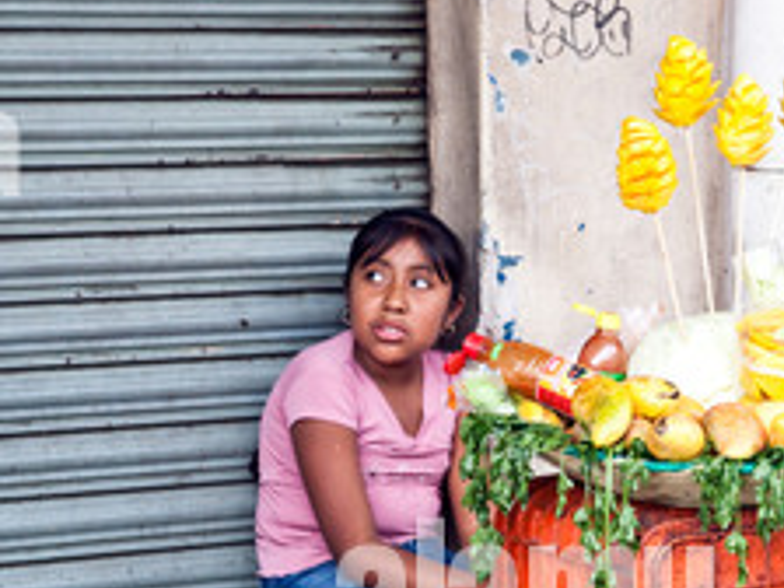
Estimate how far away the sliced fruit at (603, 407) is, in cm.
423.8
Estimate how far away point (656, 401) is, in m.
4.25
